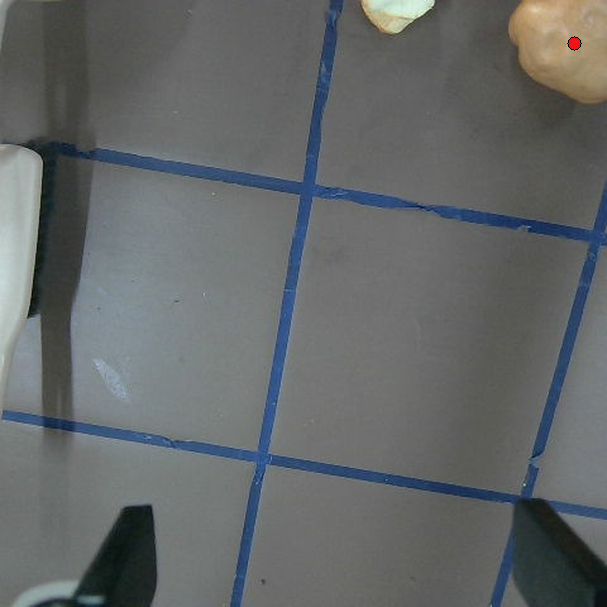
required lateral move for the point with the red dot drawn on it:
Right.
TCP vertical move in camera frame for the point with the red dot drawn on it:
Up.
